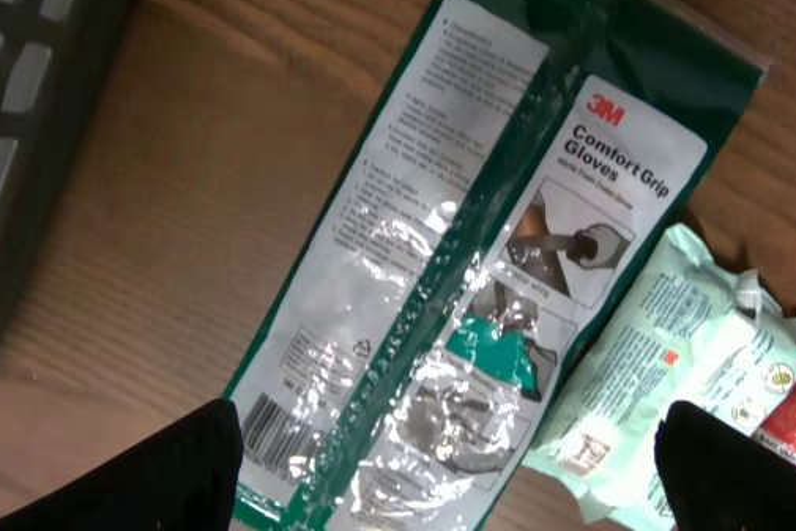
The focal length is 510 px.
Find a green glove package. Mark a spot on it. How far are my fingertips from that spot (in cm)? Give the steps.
Where the fingertips would meet: at (440, 429), depth ~ 9.5 cm
Green glove package: at (558, 111), depth ~ 21.1 cm
Ahead = object depth - fingertip depth = 21.1 - 9.5 = 11.6 cm
Right of the fingertips ~ 4.8 cm
Down from the fingertips ~ -9.0 cm
Total distance = sqrt(ahead**2 + right**2 + down**2) = sqrt(11.6**2 + 4.8**2 + (-9.0)**2) = 15.4 cm
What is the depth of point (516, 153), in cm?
21.2
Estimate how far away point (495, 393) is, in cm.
22.5
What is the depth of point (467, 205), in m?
0.217
